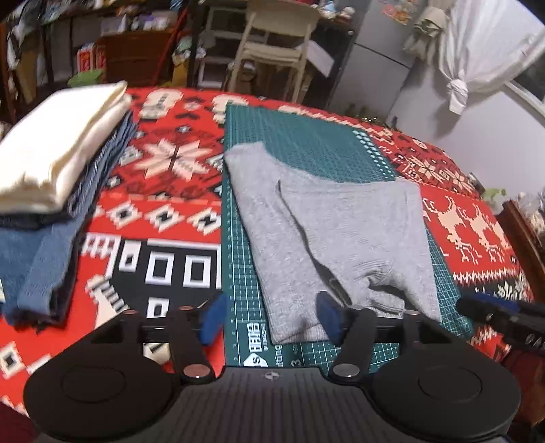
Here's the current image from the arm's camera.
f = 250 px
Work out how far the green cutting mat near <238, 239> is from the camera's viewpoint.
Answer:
241mm.
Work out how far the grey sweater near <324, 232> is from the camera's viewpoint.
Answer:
244mm.
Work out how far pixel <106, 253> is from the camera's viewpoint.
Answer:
196mm.
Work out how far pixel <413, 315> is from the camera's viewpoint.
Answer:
90mm.
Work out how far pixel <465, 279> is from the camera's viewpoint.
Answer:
294mm.
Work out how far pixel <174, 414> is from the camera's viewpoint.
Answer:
42mm.
